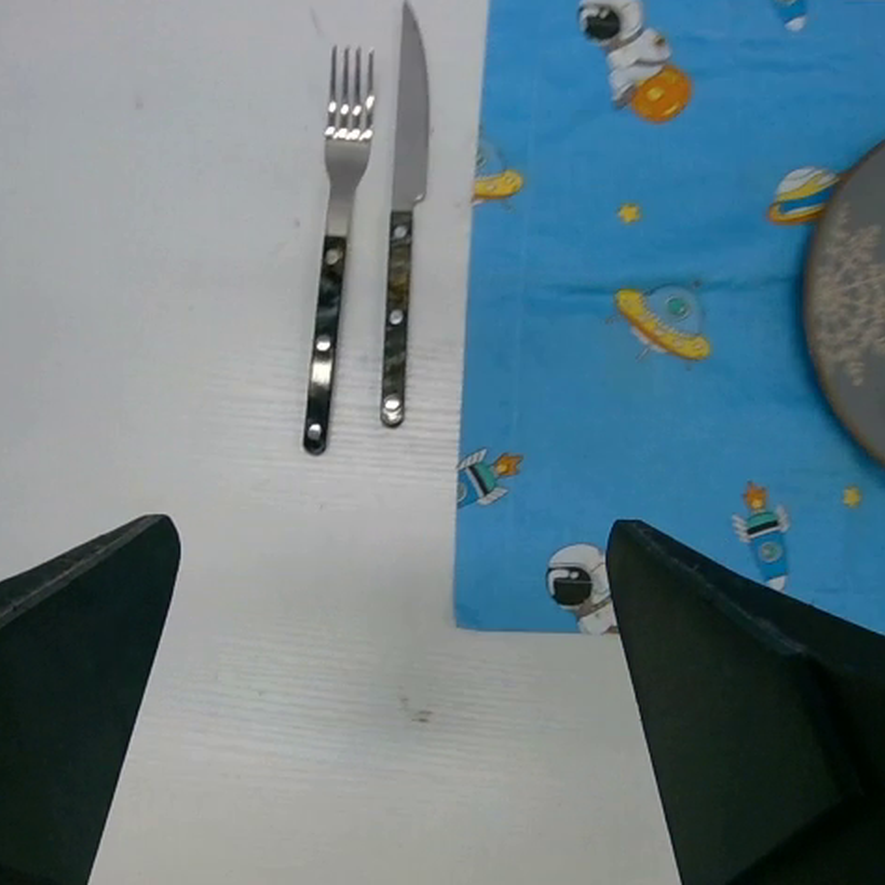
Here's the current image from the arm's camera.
Taking the gripper as zero, is the dark mottled riveted handle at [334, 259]'s sideways error toward the camera's left or right?
[a] right [b] left
-> b
If the wrist camera were remounted upside down, on which side of the gripper would the dark mottled riveted handle show up in its photos, left or right?
[a] right [b] left
-> a
